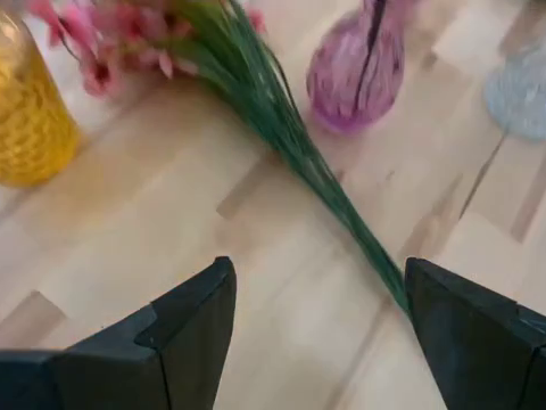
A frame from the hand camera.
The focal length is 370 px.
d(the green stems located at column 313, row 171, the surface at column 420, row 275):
141 millimetres
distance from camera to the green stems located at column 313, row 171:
228 millimetres
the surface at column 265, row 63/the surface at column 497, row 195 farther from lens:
The surface at column 497, row 195
